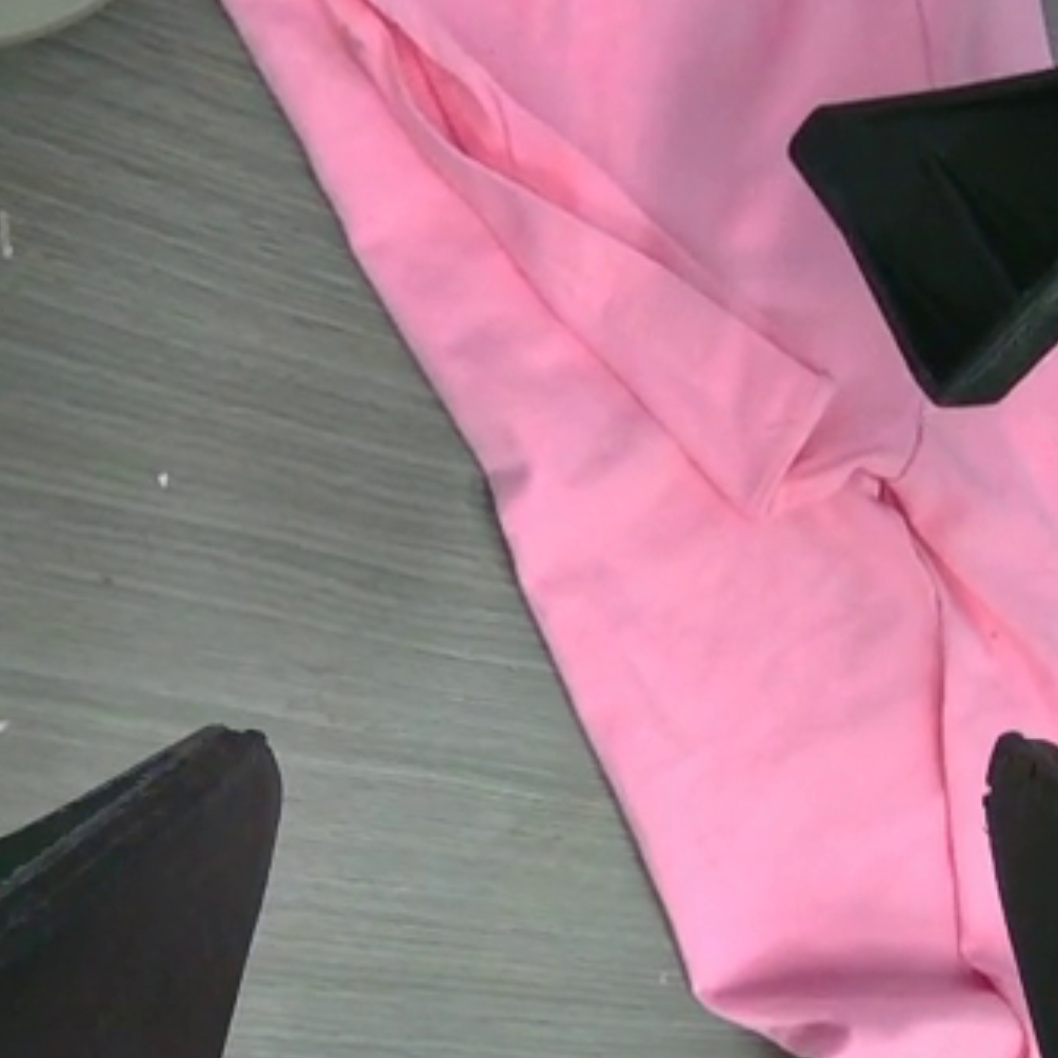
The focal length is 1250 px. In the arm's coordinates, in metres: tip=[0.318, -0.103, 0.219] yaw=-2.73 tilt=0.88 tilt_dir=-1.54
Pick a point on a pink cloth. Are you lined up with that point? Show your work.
Pink cloth: at (544, 55)
Going straight down, the gripper lands at: (329, 619)
Offset right in the picture ≈ 0.059 m
Offset up in the picture ≈ 0.153 m
Picture right, in the arm's axes = (cos(yaw), sin(yaw)) = (cos(-2.73), sin(-2.73)) = (-0.916, -0.400)
Picture up, in the arm's axes = (-sin(yaw), cos(yaw)) = (0.400, -0.916)
Move = offset right × picture right + offset up × picture up = 0.059 × (-0.916, -0.400) + 0.153 × (0.400, -0.916) = (0.007, -0.164) m
Goal = tip + move = (0.318, -0.103) + (0.007, -0.164) = (0.325, -0.267) m
Length of the move = √(0.007² + (-0.164)²) = 0.164 m
Lined up (within 0.02 m)? 0.164 ≥ 0.02, so no
